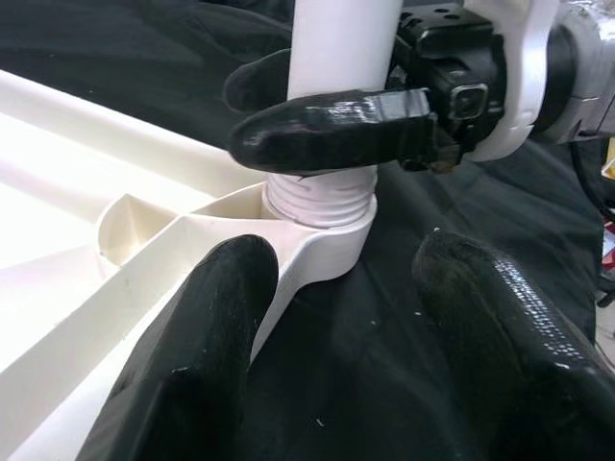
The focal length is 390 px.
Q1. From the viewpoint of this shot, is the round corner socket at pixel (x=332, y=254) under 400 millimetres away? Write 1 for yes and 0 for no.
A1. 1

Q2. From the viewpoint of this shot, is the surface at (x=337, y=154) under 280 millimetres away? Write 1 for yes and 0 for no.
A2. 1

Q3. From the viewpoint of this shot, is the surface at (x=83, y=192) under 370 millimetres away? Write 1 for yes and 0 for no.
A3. 1

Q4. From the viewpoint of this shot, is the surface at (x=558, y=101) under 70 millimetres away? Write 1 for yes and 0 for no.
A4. 0

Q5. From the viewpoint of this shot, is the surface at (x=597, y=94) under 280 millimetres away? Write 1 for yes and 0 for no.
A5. 1

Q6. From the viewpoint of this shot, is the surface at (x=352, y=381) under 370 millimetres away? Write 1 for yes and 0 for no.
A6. 1

